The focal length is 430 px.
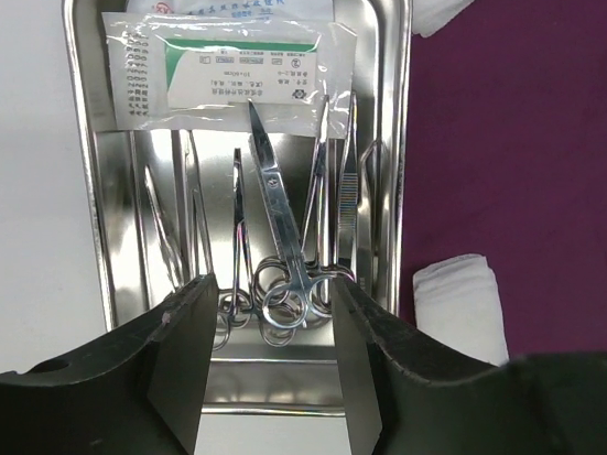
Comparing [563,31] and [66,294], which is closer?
[563,31]

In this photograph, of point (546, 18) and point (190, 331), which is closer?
point (190, 331)

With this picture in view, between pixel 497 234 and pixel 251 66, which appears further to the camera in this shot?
pixel 497 234

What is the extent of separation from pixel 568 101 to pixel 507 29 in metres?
0.053

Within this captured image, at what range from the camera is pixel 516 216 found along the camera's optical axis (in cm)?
25.6

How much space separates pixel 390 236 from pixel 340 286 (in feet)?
0.310

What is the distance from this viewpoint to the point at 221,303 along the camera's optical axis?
0.269 meters

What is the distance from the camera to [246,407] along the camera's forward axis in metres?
0.241

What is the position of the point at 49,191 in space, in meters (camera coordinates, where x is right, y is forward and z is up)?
(-0.157, 0.260, 0.022)

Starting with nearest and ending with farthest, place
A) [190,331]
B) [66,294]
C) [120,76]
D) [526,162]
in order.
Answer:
[190,331]
[120,76]
[526,162]
[66,294]

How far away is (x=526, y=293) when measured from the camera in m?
0.266

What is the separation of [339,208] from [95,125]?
13.9 cm

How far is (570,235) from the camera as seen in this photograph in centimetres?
25.7

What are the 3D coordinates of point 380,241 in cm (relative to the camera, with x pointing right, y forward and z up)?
(4.3, 24.1, -0.8)

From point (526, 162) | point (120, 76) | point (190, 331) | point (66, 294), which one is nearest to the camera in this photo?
point (190, 331)

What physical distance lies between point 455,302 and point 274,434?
152 millimetres

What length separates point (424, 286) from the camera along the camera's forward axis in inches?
10.09

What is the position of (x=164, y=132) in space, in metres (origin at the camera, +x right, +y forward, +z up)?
(-0.081, 0.249, 0.055)

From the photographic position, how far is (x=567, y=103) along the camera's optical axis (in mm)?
241

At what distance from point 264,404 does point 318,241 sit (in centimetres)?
10.0

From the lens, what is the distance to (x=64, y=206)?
0.858ft

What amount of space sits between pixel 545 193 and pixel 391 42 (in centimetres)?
12.8

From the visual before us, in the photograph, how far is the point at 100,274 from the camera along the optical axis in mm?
222
